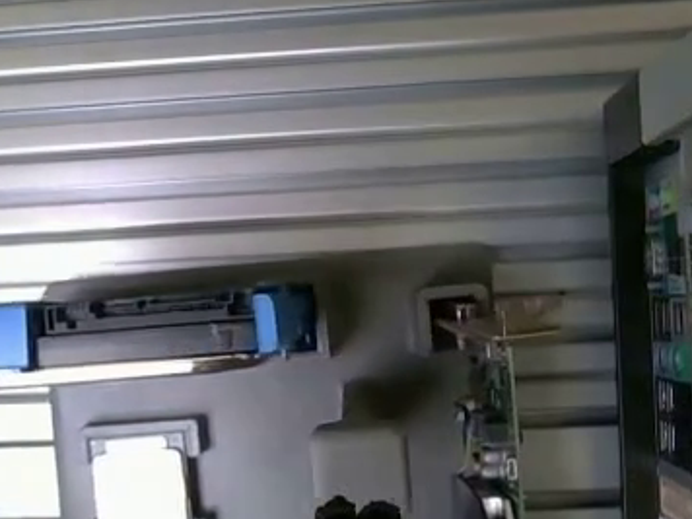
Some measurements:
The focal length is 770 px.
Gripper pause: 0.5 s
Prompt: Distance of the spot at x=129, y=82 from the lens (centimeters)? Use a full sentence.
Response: The z-distance from the camera to the spot at x=129, y=82 is 37.9 cm.

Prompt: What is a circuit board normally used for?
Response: Connecting electronic components

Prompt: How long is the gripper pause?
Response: The gripper pause is 0.5 s.

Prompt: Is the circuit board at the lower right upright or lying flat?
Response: It is standing upright on its edge.

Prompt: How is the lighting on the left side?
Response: Very bright, with overexposed patches

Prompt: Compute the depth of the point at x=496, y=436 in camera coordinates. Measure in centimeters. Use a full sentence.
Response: Seen from the camera, the point at x=496, y=436 lies at a depth of 29.1 cm.

